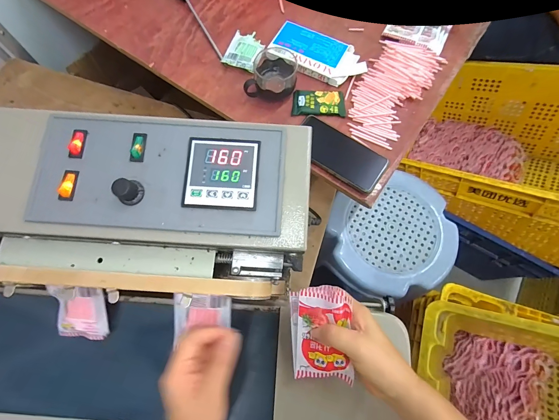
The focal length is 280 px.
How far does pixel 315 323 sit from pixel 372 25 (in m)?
0.590

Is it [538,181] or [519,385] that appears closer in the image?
[519,385]

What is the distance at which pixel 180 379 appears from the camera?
25.2 centimetres

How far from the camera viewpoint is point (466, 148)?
0.891 metres

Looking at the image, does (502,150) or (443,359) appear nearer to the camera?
(443,359)

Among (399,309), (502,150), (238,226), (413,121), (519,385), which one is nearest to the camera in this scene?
(238,226)

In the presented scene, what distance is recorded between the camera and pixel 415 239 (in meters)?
0.639

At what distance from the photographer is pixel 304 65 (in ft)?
1.696

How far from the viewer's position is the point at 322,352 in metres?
0.305

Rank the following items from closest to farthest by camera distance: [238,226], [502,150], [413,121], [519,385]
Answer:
[238,226], [413,121], [519,385], [502,150]

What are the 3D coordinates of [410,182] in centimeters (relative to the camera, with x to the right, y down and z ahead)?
(32.9, -6.8, 69.6)

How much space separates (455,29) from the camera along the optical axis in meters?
0.569

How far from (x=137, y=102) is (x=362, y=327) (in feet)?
2.236

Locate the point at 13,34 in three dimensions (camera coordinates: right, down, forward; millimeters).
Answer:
(-671, -442, 699)

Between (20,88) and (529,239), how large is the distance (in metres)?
1.322

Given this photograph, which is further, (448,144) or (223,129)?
(448,144)

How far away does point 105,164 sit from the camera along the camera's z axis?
275 mm

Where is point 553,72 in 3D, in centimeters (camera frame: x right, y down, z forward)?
(67.8, -34.0, 68.7)

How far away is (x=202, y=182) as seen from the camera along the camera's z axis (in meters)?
0.269

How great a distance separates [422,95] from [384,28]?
0.174 metres

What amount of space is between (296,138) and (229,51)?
0.372m

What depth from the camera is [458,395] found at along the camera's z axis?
577 millimetres

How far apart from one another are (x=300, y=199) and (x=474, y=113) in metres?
0.908
